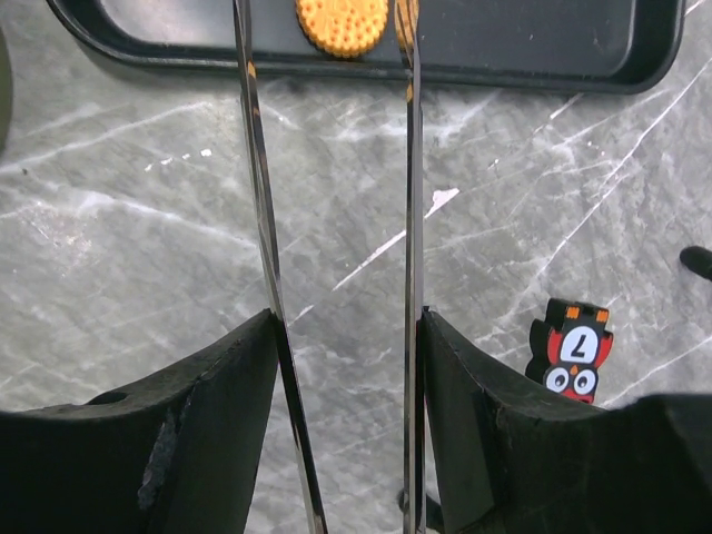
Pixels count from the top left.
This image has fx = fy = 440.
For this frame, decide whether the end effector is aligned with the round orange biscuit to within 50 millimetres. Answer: yep
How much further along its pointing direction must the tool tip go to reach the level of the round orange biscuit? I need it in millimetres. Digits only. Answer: 155
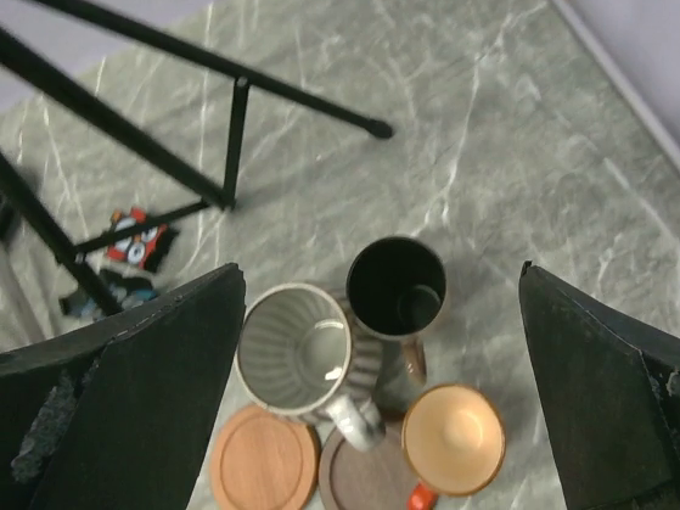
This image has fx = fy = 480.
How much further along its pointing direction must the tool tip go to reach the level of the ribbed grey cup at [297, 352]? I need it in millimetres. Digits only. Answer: 76
